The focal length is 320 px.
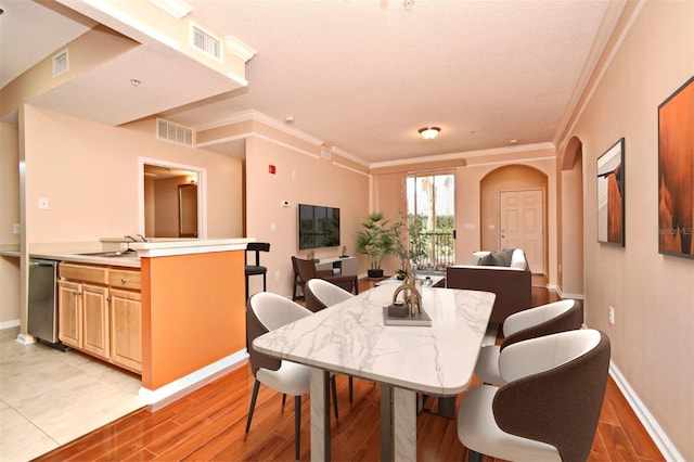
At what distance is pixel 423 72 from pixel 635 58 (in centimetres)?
173

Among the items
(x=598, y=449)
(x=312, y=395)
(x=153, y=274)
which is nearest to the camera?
(x=312, y=395)

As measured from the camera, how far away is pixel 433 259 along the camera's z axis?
7.21 metres

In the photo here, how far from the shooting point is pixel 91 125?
12.4 feet

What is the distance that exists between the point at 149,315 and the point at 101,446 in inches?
28.4

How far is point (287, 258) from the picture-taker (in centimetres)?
517

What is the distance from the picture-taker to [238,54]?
2852 millimetres

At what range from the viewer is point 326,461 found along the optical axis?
48.6 inches

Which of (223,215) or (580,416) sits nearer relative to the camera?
(580,416)

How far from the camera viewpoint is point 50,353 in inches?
117

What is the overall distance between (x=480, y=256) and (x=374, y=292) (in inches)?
131

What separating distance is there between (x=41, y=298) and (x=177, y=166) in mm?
2300

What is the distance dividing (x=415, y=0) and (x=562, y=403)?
255 cm

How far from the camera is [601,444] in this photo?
172cm

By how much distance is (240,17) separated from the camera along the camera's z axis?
2.43 meters

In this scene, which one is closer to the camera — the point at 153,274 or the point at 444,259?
the point at 153,274

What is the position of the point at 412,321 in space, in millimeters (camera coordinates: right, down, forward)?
(301, 415, 1447)

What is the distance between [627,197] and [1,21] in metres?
5.03

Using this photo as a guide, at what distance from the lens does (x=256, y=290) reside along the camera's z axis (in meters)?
4.52

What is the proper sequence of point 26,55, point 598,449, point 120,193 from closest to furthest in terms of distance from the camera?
point 598,449
point 26,55
point 120,193

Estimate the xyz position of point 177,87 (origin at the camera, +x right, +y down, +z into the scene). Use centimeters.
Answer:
(-158, -133, 293)

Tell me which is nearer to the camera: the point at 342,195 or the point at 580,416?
the point at 580,416

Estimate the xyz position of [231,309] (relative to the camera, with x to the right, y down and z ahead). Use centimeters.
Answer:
(-98, 67, 269)
